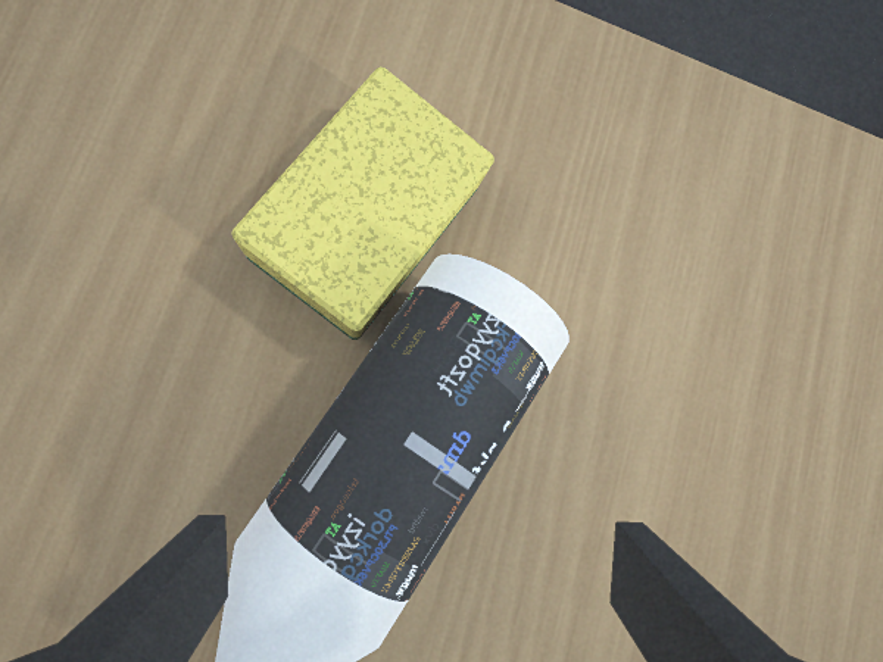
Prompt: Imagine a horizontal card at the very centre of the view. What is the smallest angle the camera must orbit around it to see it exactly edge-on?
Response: 76 deg

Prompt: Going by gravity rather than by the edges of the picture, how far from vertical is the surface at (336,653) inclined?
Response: 51 deg

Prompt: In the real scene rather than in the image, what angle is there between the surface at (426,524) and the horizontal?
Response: 31 deg

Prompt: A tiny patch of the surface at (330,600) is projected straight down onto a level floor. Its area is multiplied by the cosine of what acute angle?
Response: 5 deg

